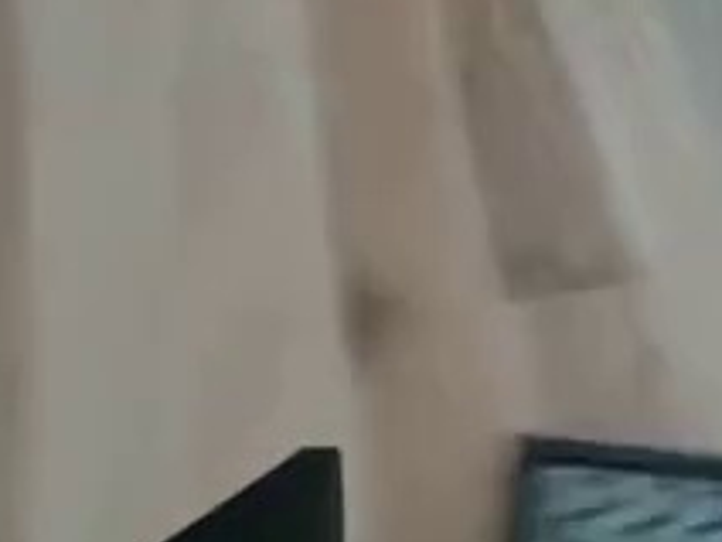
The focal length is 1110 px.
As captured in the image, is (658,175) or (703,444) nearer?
(703,444)

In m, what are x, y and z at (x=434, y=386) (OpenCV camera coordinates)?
(0.020, 0.030, 0.290)

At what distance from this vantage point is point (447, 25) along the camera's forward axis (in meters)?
0.348

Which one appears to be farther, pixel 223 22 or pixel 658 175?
pixel 223 22

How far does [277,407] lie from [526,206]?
3.51 inches

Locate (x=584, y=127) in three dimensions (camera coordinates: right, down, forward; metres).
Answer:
(0.066, -0.042, 0.323)

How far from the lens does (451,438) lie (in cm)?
28.3

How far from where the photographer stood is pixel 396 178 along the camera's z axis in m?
0.323

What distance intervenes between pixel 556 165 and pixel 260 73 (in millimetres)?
97

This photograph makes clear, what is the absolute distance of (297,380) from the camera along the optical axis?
0.297 metres

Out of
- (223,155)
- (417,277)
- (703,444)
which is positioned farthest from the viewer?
(223,155)

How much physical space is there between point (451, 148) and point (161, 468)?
0.122 m

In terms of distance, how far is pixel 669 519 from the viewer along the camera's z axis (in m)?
0.256

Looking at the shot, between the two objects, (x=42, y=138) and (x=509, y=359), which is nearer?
(x=509, y=359)

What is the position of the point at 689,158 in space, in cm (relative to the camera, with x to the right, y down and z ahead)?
(9.5, -3.2, 31.3)

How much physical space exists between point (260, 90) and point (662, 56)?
0.401 feet

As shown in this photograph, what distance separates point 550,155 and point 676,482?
4.14 inches

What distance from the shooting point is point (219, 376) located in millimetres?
300

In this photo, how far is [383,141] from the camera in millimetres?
330

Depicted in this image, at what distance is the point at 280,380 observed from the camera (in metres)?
0.297

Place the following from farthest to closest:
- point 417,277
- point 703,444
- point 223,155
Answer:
point 223,155 > point 417,277 > point 703,444

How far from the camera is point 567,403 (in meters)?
0.283

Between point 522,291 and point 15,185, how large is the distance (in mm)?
154
